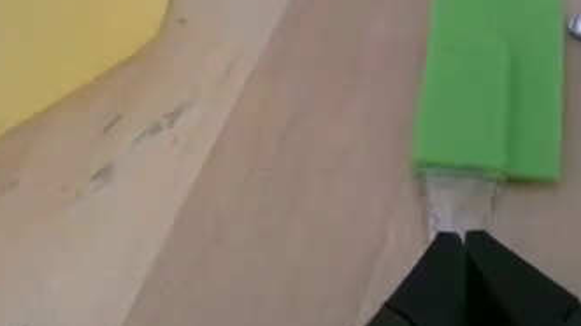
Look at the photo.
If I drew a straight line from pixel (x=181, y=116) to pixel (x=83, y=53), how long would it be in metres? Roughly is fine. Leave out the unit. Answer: 0.03
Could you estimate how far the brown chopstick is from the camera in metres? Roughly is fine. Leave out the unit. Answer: not in view
